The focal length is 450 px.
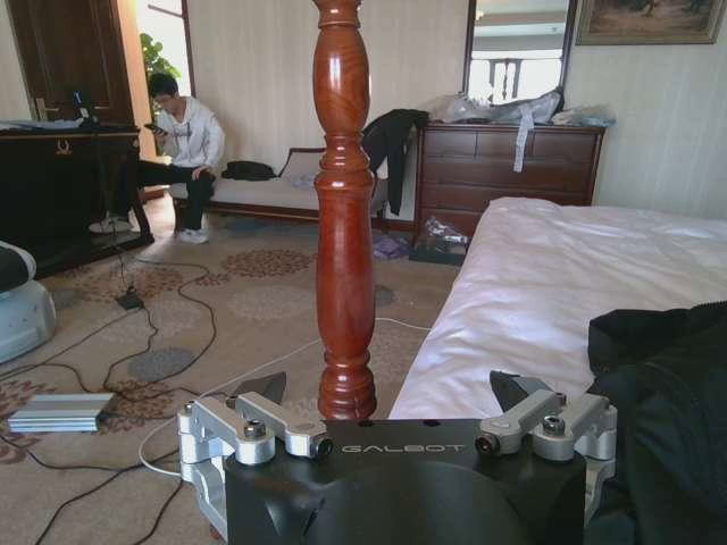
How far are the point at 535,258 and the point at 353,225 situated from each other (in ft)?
1.63

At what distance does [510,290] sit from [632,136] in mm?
3011

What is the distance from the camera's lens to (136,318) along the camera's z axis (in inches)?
83.01

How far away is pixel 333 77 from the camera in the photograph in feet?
1.94

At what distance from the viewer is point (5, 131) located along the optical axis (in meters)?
2.27

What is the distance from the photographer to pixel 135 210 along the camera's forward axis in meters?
3.21

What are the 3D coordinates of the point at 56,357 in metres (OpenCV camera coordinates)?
(-1.234, 0.312, 1.771)

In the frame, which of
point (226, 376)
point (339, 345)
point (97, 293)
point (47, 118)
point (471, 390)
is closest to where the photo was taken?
point (471, 390)

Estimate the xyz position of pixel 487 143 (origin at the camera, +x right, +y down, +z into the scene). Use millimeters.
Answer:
(812, -900, 2968)

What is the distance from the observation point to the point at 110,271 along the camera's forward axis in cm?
270.7

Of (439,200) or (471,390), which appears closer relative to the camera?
(471,390)

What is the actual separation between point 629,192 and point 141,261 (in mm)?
3434

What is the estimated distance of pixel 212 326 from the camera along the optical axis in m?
2.05

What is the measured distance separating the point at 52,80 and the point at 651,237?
177.97 inches

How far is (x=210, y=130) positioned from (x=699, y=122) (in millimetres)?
3437

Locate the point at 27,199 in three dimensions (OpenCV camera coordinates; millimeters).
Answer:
(-1899, -449, 2494)

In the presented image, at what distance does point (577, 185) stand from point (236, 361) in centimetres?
237.4

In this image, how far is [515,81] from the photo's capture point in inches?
125.48

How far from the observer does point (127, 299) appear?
228.4 cm

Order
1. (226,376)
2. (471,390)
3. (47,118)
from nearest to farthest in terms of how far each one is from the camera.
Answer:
(471,390) < (226,376) < (47,118)

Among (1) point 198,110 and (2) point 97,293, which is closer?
(2) point 97,293

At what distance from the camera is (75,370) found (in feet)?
5.50

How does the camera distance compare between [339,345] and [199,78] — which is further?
[199,78]
